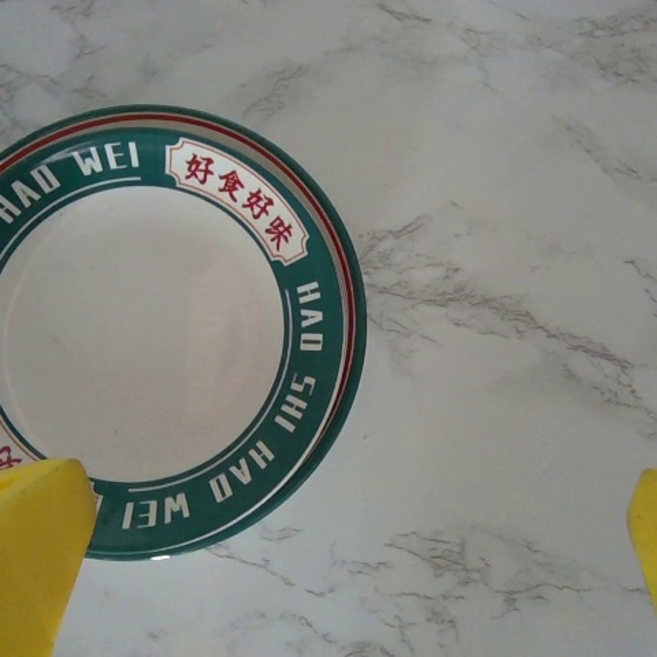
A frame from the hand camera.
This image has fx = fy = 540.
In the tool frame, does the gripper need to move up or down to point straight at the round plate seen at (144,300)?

down

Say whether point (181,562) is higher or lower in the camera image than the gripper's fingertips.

lower

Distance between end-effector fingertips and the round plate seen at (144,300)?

roughly 0.179 metres

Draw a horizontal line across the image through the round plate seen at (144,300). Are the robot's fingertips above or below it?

below

